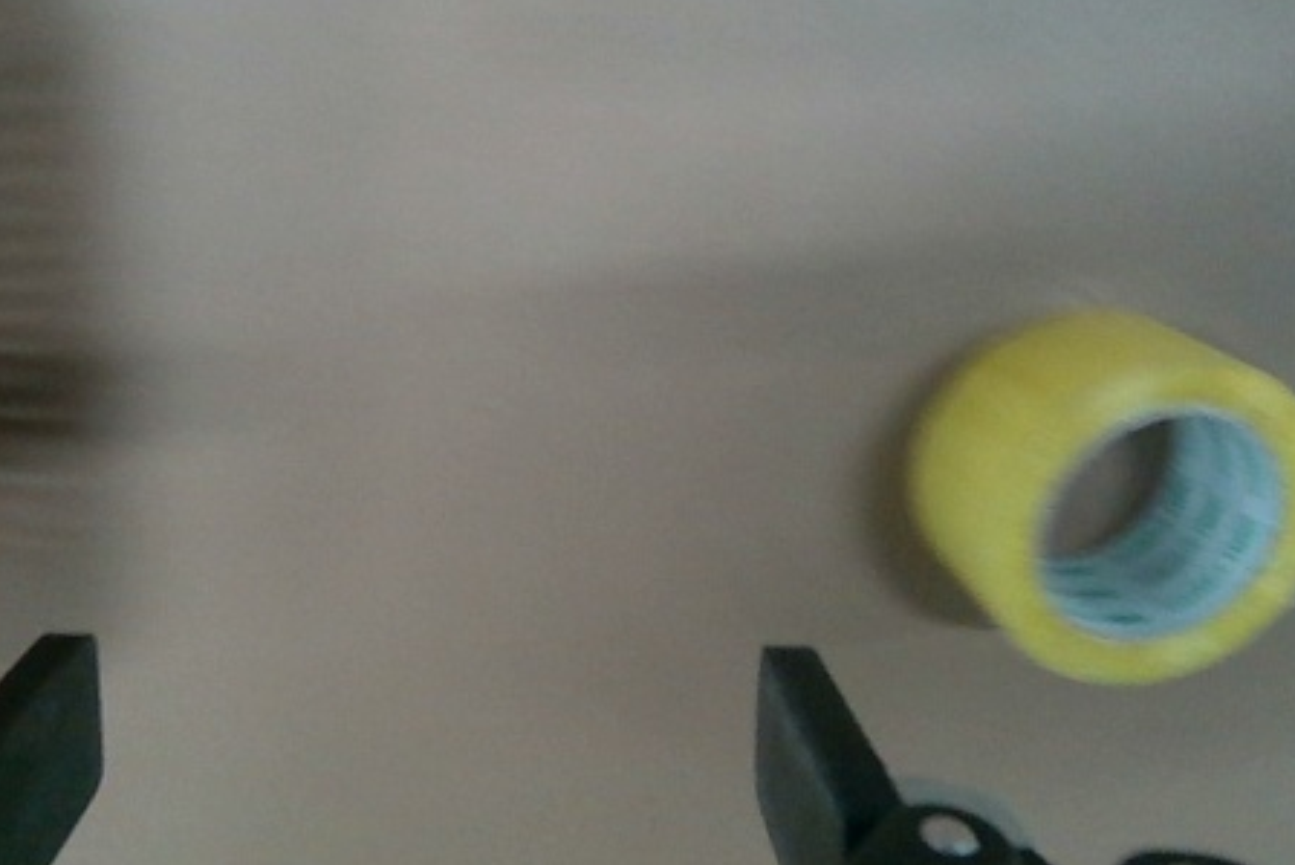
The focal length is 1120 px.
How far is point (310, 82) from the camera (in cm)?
31.9
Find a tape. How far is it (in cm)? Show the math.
Pixel: (1221, 551)
Edges: (998, 343), (1256, 633)
Apparent size = √((1256 - 998)² + (633 - 343)²) = 388 px
Physical size ≈ 11.8 cm
Depth = focal length · physical size / apparent size = 1120 · 11.8 / 388 = 34.1 cm
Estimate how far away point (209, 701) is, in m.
0.370
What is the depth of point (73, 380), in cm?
33.5
